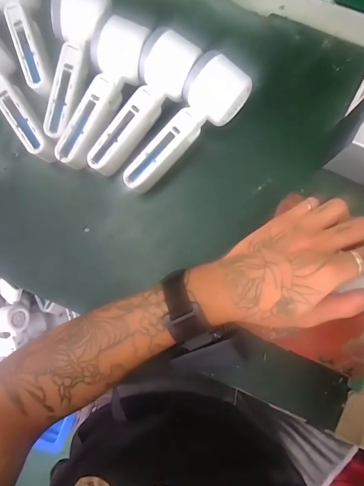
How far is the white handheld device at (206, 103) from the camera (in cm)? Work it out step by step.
Opposite edges: (227, 58), (137, 193)
Real size ≈ 17.4 cm
Size in pixels = √((227 − 137)² + (193 − 58)²) = 162 px
Focal length ≈ 320 px
Depth = focal length × real size ÷ size in pixels = 320 × 17.4 ÷ 162 = 34.4 cm
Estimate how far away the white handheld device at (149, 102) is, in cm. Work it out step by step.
Opposite edges: (181, 36), (107, 175)
Real size ≈ 17.1 cm
Size in pixels = √((181 − 107)² + (175 − 36)²) = 157 px
Depth = focal length × real size ÷ size in pixels = 320 × 17.1 ÷ 157 = 34.9 cm
